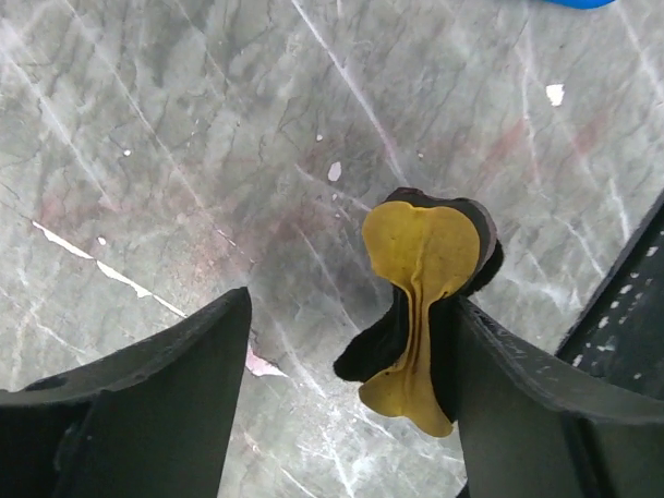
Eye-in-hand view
From the viewpoint of this photo, pixel <619, 143> is 0.209m away.
How much farther pixel <4, 354> is than pixel <92, 367> from the camera: 0.103m.
In this image, the depth of pixel <22, 249> is roughly 0.191m.
Measured point to point, pixel <134, 296> and pixel <619, 143> are 0.225m apart.
Of pixel <515, 135> and pixel <489, 426>, the one in front from the camera's view is pixel <489, 426>.
Looking through the camera, pixel <134, 296> is about 0.196m away.
Measured point to point, pixel <4, 354> and pixel <489, 426> are 0.189m apart.
